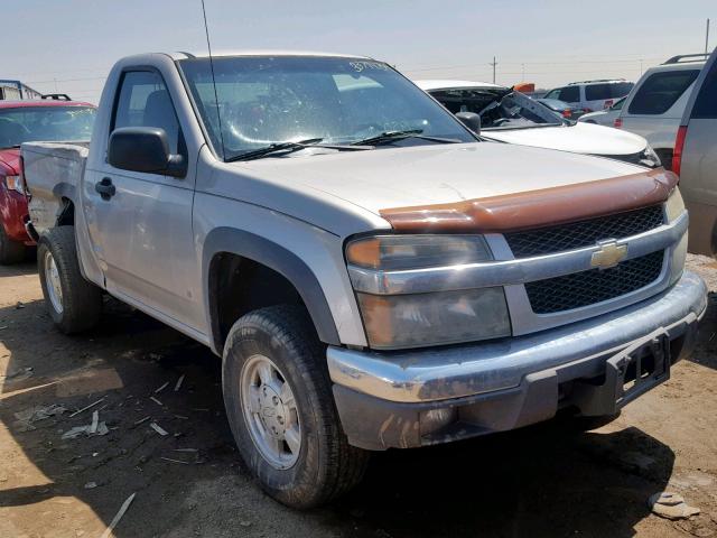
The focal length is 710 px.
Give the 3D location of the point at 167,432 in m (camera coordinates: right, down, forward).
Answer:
(-1.02, 0.87, 3.79)

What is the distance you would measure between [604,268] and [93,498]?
2.40 meters

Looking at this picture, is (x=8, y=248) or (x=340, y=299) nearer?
(x=340, y=299)

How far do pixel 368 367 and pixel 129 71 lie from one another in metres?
2.71

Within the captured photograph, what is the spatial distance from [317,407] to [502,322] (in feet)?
2.43

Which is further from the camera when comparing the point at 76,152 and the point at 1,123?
the point at 1,123

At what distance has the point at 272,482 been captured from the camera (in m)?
2.98

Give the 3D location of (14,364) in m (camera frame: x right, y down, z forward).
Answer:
(-2.41, 0.67, 4.98)

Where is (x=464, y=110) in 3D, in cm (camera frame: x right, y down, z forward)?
(118, -177, 795)

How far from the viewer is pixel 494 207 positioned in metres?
2.45

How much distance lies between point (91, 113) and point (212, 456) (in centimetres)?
658

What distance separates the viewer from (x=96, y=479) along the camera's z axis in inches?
132

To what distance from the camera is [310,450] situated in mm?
2688

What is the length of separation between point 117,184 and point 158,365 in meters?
1.38

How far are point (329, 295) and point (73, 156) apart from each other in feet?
10.4

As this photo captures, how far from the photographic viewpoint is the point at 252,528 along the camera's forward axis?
9.37 feet

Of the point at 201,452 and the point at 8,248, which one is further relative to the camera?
the point at 8,248

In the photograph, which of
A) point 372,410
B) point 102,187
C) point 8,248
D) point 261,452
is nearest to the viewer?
point 372,410

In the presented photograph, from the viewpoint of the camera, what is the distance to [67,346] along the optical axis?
529 cm

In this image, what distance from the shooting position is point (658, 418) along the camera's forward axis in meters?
3.67

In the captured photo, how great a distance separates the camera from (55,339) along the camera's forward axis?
5488 mm

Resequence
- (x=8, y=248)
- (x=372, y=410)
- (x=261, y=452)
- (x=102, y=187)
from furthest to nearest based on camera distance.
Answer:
(x=8, y=248), (x=102, y=187), (x=261, y=452), (x=372, y=410)

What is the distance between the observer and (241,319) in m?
2.99
